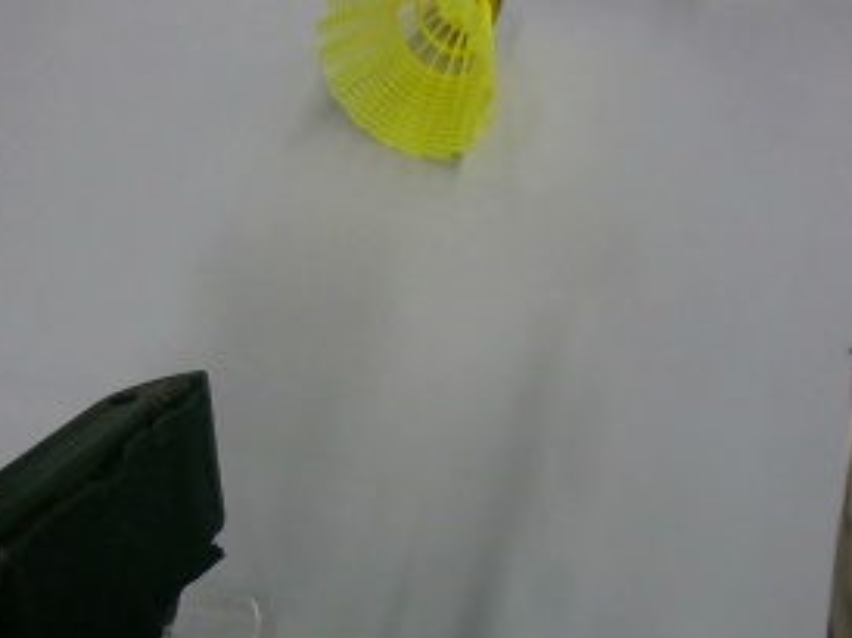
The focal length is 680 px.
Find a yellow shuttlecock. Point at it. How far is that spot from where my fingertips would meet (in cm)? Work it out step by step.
Where the fingertips would meet: pixel (545, 418), depth ≈ 11.4 cm
Yellow shuttlecock: pixel (402, 48), depth ≈ 25.5 cm
Ahead = object depth − fingertip depth = 25.5 − 11.4 = 14.1 cm
Right of the fingertips ≈ -4.2 cm
Down from the fingertips ≈ -13.1 cm
Straight-line distance = √(ahead² + right² + down²) = √(14.1² + (-4.2)² + (-13.1)²) = 19.7 cm
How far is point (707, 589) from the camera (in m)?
0.215
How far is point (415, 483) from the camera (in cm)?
22.1
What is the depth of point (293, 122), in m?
0.259
